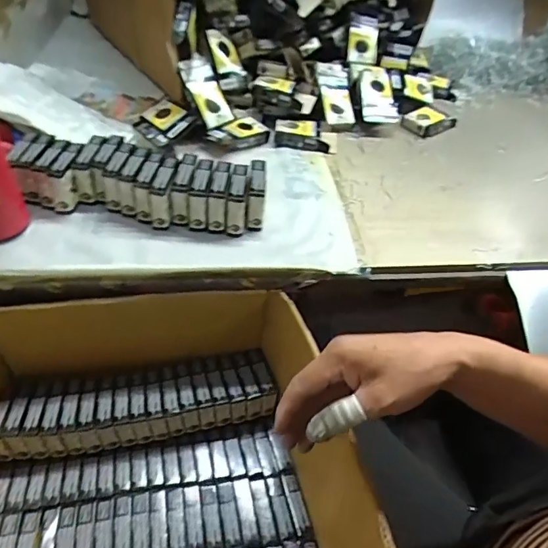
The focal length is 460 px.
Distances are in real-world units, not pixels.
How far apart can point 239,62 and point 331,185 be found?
0.871ft

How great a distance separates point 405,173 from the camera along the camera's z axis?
0.701 m

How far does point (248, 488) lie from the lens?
1.769ft

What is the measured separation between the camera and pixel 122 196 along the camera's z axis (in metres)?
0.538

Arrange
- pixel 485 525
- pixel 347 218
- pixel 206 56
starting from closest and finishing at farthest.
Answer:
pixel 485 525, pixel 347 218, pixel 206 56

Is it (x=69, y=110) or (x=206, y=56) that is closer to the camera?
(x=69, y=110)

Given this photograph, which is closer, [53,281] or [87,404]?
[53,281]

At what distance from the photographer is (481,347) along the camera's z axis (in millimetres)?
351

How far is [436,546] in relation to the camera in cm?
44.6

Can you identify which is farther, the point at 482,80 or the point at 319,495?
the point at 482,80

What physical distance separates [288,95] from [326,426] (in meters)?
0.558

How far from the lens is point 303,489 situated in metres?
0.531

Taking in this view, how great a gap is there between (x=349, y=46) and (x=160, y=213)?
1.741 ft

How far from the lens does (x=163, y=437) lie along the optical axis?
56.5cm

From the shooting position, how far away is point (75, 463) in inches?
21.45

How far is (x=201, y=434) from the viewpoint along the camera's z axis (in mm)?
578

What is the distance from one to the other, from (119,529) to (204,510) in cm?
9.2

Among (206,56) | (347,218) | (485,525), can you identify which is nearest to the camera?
(485,525)

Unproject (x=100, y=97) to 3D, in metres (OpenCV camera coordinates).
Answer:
(-0.275, -0.280, 0.727)

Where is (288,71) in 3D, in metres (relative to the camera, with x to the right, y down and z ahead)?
(0.023, -0.327, 0.741)

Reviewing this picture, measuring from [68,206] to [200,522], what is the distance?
0.392m

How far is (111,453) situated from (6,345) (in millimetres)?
175

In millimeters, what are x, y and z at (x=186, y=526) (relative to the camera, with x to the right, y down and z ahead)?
(-96, 280, 508)
